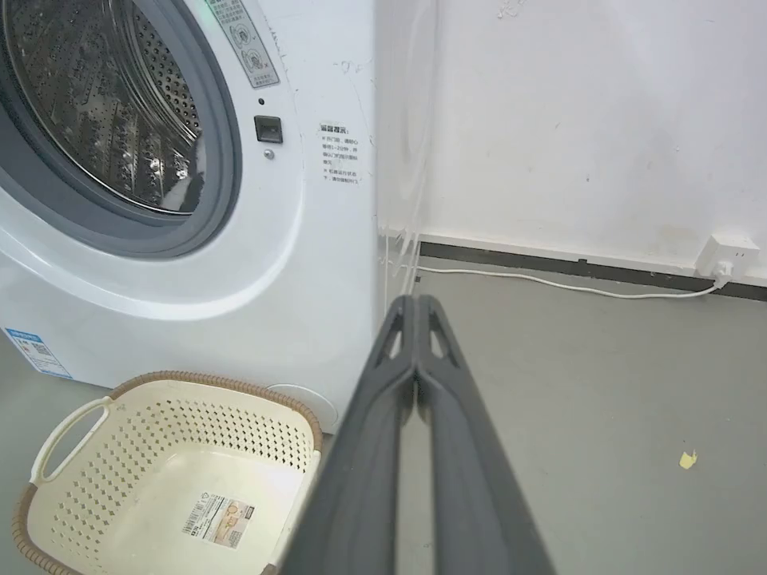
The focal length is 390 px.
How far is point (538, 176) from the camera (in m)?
0.827
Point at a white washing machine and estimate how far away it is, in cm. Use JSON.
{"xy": [168, 146], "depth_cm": 58.8}
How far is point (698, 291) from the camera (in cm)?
91.2
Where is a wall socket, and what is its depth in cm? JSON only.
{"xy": [733, 248], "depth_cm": 82.5}
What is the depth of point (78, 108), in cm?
51.5
